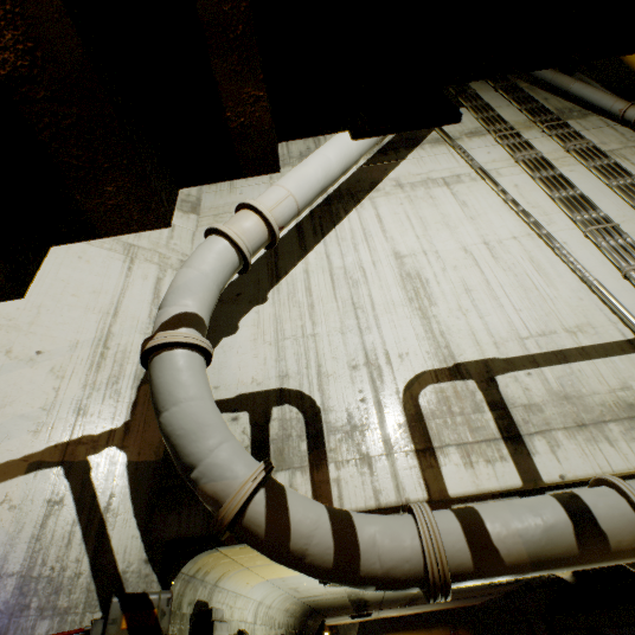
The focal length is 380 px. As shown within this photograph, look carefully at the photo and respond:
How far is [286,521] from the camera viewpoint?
106 inches

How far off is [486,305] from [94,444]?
4.65 metres

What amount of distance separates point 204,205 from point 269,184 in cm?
128

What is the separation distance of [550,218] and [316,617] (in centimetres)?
1220

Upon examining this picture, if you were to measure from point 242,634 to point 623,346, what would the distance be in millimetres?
5727

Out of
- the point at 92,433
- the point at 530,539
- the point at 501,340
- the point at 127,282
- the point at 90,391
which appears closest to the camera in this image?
the point at 530,539

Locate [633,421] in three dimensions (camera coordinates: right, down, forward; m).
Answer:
(3.01, 1.00, 3.62)

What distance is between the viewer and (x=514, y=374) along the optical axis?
408 centimetres

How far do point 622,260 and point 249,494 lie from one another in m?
5.20

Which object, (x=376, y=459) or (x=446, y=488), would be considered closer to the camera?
(x=446, y=488)

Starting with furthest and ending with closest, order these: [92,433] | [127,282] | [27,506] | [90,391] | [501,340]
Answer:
[127,282] > [501,340] > [90,391] > [92,433] > [27,506]

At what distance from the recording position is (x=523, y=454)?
3.52 metres

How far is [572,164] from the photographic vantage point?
21.7ft

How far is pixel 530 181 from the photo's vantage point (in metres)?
6.41

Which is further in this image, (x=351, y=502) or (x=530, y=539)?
(x=351, y=502)

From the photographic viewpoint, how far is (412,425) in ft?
12.5

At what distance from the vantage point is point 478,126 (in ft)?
25.9

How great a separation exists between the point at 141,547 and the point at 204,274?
8.53 ft

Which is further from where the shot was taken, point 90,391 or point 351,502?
point 90,391

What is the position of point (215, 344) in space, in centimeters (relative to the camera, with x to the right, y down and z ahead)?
(-132, 35, 481)

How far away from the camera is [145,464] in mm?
3734

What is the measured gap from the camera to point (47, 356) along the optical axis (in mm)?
3962

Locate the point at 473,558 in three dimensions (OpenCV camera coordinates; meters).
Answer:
(1.07, 1.66, 2.56)
